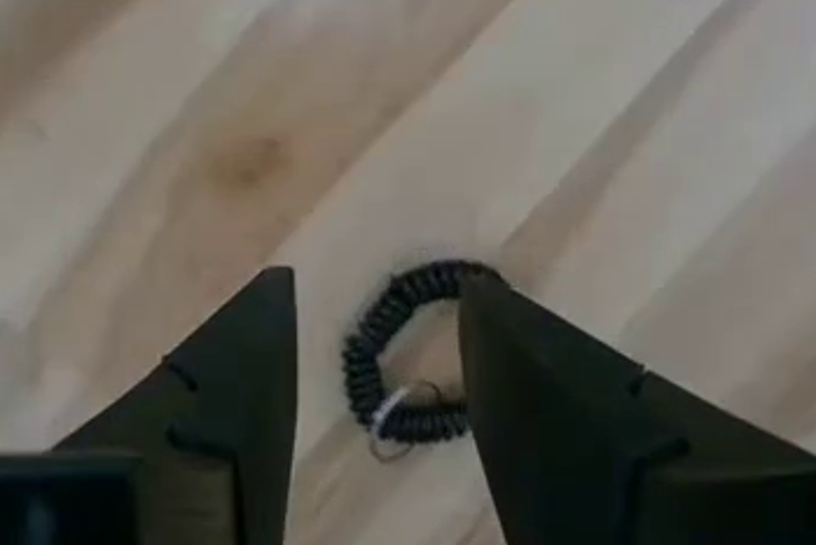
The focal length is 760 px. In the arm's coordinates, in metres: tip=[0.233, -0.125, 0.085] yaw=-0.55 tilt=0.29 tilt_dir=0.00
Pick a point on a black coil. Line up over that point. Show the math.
Black coil: pixel (436, 422)
Spot straight below the gripper: (279, 190)
Offset right in the image ≈ 0.041 m
Offset up in the image ≈ -0.064 m
Image right, in the arm's axes = (cos(yaw), sin(yaw)) = (cos(-0.55), sin(-0.55)) = (0.853, -0.523)
Image up, in the arm's axes = (-sin(yaw), cos(yaw)) = (0.523, 0.853)
Move = offset right * image right + offset up * image up = 0.041 * (0.853, -0.523) + (-0.064) * (0.523, 0.853) = (0.002, -0.076) m
New position = tip + move = (0.233, -0.125) + (0.002, -0.076) = (0.235, -0.201) m
Length of the move = sqrt(0.002^2 + (-0.076)^2) = 0.076 m
Lined up before moving (within 0.02 m)? 0.076 >= 0.02, so no
